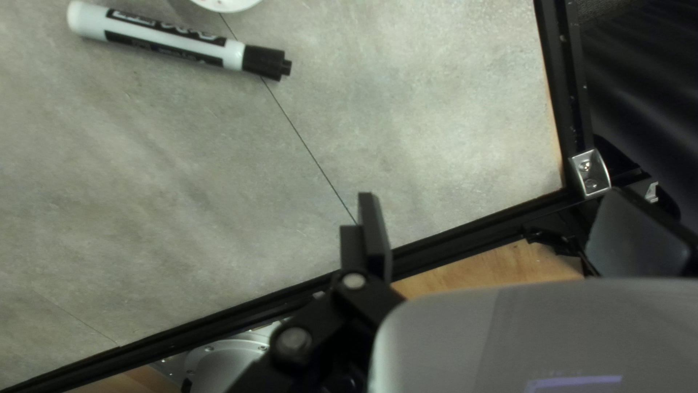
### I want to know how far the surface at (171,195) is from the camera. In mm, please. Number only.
284

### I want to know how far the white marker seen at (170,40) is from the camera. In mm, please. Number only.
207

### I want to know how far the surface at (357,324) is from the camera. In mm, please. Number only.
100

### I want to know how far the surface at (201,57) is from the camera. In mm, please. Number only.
213

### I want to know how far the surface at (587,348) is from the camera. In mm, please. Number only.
68

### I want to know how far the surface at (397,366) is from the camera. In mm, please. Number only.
69

